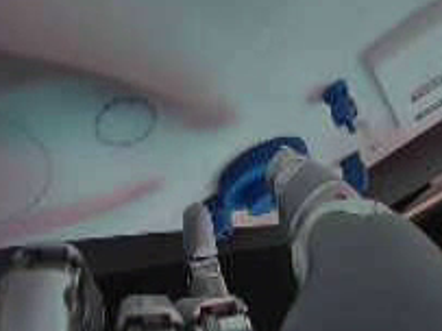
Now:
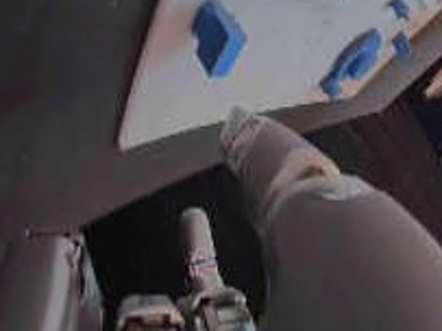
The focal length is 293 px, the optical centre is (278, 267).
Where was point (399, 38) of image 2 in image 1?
[353, 160]
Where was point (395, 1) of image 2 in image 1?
[334, 87]
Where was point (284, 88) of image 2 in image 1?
[110, 211]
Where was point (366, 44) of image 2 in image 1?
[273, 160]
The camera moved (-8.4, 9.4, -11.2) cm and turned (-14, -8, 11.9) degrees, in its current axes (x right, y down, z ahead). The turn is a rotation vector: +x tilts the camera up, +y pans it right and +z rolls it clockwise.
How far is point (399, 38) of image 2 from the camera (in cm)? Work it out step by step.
In image 1: (353, 160)
Lens distortion: too large to triangulate
Depth by eye ≈ 30.7 cm
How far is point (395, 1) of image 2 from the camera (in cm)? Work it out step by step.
In image 1: (334, 87)
Lens distortion: too large to triangulate
Depth by eye ≈ 22.0 cm
